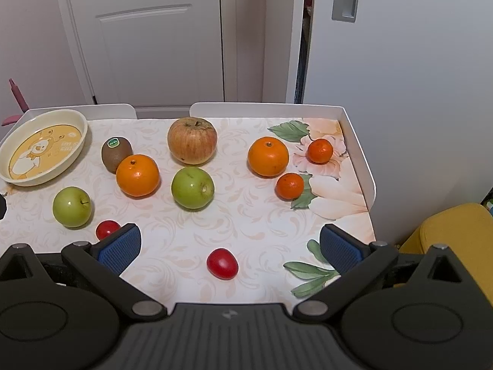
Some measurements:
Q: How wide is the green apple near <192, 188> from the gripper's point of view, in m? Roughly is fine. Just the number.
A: 0.05
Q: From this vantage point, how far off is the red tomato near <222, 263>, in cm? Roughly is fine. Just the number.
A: 29
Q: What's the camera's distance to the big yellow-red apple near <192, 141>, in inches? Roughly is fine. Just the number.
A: 15
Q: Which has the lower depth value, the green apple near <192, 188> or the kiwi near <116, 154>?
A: green apple
